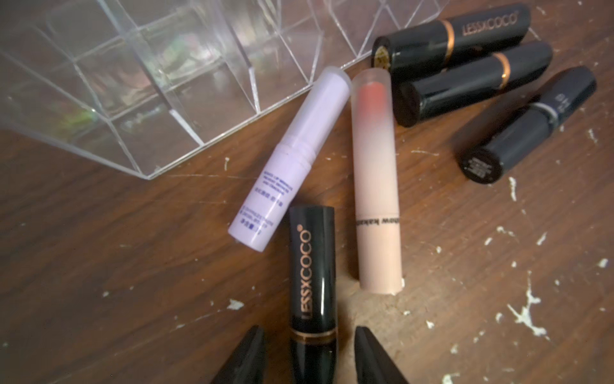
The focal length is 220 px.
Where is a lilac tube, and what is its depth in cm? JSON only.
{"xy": [263, 210], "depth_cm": 8.7}
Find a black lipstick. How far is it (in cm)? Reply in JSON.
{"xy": [312, 219], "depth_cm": 9.0}
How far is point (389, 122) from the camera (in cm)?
9.9
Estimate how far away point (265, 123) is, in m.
0.107
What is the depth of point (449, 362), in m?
0.111
